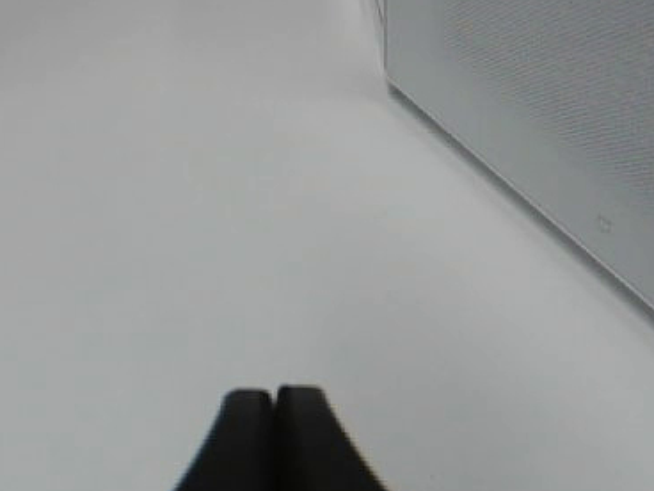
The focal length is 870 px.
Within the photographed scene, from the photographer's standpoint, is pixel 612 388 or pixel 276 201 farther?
pixel 276 201

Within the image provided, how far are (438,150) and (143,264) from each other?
183 millimetres

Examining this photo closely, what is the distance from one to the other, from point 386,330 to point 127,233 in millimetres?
159

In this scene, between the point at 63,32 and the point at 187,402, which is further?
the point at 63,32

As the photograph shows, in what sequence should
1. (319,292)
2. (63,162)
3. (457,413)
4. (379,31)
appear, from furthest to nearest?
1. (379,31)
2. (63,162)
3. (319,292)
4. (457,413)

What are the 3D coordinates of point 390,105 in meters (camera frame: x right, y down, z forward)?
(0.039, -0.087, 0.547)

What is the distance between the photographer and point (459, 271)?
459 mm

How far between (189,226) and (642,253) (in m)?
0.23

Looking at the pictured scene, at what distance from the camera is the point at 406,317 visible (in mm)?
442

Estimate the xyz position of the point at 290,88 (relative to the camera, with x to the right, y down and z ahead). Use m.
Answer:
(-0.024, -0.102, 0.563)

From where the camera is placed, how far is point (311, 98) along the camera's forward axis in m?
0.56

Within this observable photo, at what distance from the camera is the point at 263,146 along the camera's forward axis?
1.736 ft

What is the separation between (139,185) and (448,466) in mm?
245

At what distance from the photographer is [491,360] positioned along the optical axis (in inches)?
16.65

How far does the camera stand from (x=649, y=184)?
1.258 ft

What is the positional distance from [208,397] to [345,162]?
0.17m

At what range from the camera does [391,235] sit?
0.48m

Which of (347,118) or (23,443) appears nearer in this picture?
(23,443)

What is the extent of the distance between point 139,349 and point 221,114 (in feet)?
0.59

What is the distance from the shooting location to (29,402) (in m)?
0.42

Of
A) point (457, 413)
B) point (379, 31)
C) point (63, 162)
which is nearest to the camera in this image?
point (457, 413)

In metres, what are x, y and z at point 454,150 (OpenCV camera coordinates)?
(0.074, -0.056, 0.516)

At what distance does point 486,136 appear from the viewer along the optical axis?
482 millimetres
